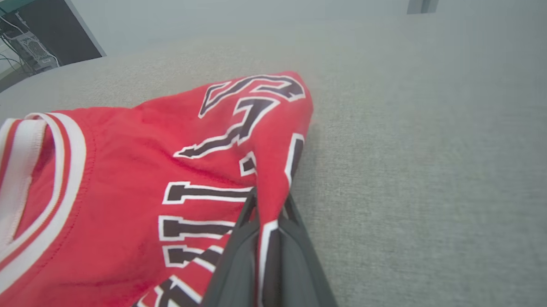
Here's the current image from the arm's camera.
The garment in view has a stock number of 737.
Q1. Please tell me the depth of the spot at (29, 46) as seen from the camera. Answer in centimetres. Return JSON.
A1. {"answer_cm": 95.8}

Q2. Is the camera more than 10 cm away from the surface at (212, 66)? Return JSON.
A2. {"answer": true}

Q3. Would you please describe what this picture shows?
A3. A dark gripper is at a red jersey-like garment with black and white lettering, over a plain grey surface, with a dark object and some thin cables in the top left corner.

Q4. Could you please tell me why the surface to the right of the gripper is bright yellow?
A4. That surface is actually grey, not bright yellow.

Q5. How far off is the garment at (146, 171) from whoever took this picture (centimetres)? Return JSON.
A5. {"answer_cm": 12.6}

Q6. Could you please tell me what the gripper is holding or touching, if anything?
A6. A piece of red fabric

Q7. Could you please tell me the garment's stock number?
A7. 737

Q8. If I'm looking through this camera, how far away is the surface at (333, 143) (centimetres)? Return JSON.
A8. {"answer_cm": 15.9}

